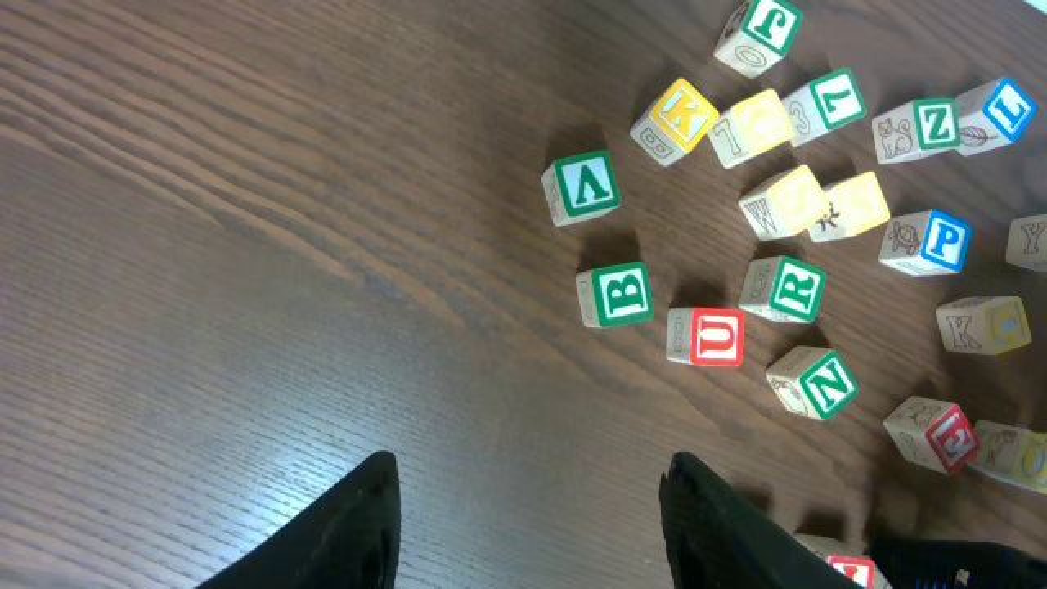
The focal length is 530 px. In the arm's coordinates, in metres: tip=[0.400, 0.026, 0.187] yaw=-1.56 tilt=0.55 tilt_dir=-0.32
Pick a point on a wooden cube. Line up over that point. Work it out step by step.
Wooden cube: at (984, 324)
Spot straight below the gripper: (455, 378)
Offset right in the image ≈ 0.306 m
Offset up in the image ≈ 0.031 m
Image right, in the arm's axes = (cos(yaw), sin(yaw)) = (cos(-1.56), sin(-1.56)) = (0.011, -1.000)
Image up, in the arm's axes = (-sin(yaw), cos(yaw)) = (1.000, 0.011)
Move = offset right × image right + offset up × image up = 0.306 × (0.011, -1.000) + 0.031 × (1.000, 0.011) = (0.034, -0.306) m
Goal = tip + move = (0.400, 0.026) + (0.034, -0.306) = (0.434, -0.280) m
Distance to move = √(0.034² + (-0.306)²) = 0.308 m
Lined up to begin with (within 0.02 m)? 0.308 ≥ 0.02, so no
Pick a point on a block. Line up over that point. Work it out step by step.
Block: at (681, 115)
Spot straight below the gripper: (455, 378)
Offset right in the image ≈ 0.114 m
Offset up in the image ≈ 0.140 m
Image right, in the arm's axes = (cos(yaw), sin(yaw)) = (cos(-1.56), sin(-1.56)) = (0.011, -1.000)
Image up, in the arm's axes = (-sin(yaw), cos(yaw)) = (1.000, 0.011)
Move = offset right × image right + offset up × image up = 0.114 × (0.011, -1.000) + 0.140 × (1.000, 0.011) = (0.141, -0.112) m
Goal = tip + move = (0.400, 0.026) + (0.141, -0.112) = (0.541, -0.086) m
Distance to move = √(0.141² + (-0.112)²) = 0.180 m
Lined up to begin with (within 0.02 m)? 0.180 ≥ 0.02, so no
